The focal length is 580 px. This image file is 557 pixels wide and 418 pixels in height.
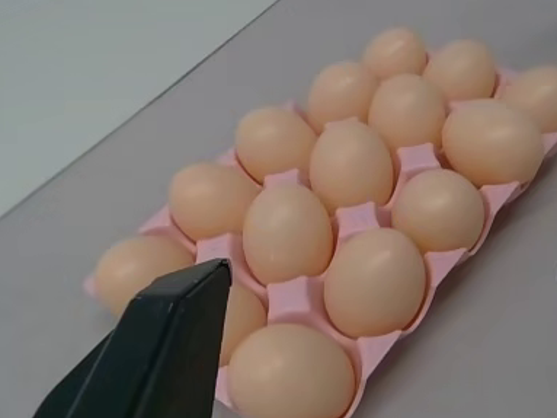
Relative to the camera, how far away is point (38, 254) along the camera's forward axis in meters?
0.331

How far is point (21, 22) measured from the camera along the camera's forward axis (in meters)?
0.581

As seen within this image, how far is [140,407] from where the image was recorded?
6.4 cm

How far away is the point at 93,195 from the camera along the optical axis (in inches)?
14.07

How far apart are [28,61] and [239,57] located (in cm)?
19.6

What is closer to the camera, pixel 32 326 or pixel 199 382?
pixel 199 382

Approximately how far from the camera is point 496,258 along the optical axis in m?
0.259

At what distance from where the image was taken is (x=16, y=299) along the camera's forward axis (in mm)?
310

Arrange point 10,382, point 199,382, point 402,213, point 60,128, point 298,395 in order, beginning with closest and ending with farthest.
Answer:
point 199,382, point 298,395, point 402,213, point 10,382, point 60,128

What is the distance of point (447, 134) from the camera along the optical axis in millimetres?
261

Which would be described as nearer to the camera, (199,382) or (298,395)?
(199,382)

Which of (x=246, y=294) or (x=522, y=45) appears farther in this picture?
(x=522, y=45)

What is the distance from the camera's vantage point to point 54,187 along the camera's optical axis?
37.3 centimetres

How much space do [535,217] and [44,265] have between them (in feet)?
0.852

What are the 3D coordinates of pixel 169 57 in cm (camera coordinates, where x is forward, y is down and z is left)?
(46.2, -11.6, 8.3)

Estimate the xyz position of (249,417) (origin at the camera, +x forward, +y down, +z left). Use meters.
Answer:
(0.207, 0.076, 0.011)

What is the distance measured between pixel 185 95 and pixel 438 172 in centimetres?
23.1

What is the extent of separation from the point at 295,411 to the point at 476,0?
35.4 centimetres

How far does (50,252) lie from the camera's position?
0.329m

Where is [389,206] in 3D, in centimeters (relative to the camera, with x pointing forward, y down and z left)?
(26.2, -0.1, -5.1)

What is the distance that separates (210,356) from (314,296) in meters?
0.146

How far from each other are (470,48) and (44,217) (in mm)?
262

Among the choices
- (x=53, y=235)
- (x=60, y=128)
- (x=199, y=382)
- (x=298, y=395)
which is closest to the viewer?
(x=199, y=382)
